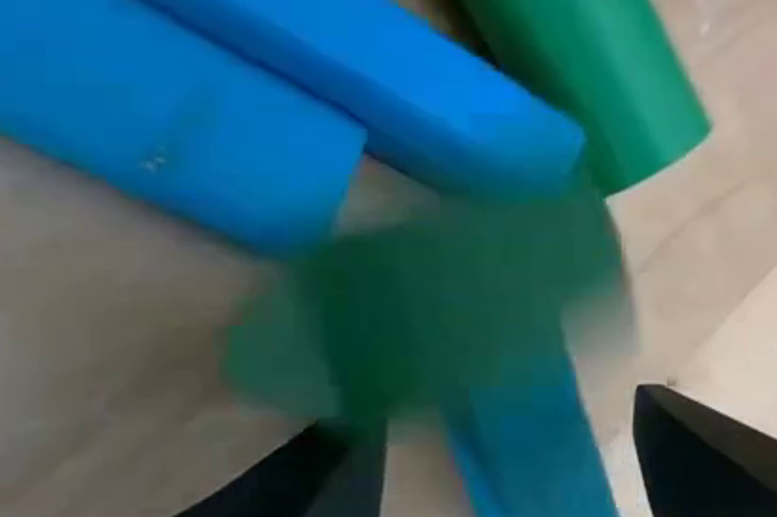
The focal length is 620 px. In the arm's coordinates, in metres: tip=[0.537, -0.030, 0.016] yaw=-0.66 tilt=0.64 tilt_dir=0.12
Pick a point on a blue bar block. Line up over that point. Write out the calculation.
Blue bar block: at (12, 40)
Going straight down, the gripper lands at: (504, 411)
Offset right in the picture: about -0.076 m
Offset up in the picture: about 0.050 m
Picture right, in the arm's axes = (cos(yaw), sin(yaw)) = (cos(-0.66), sin(-0.66)) = (0.790, -0.613)
Picture up, in the arm's axes = (-sin(yaw), cos(yaw)) = (0.613, 0.790)
Move = offset right * picture right + offset up * picture up = -0.076 * (0.790, -0.613) + 0.050 * (0.613, 0.790) = (-0.029, 0.086) m
Target = tip + move = (0.537, -0.030) + (-0.029, 0.086) = (0.508, 0.056) m
Length of the move = sqrt((-0.029)^2 + 0.086^2) = 0.091 m
Lined up already (within 0.02 m)? 0.091 >= 0.02, so no
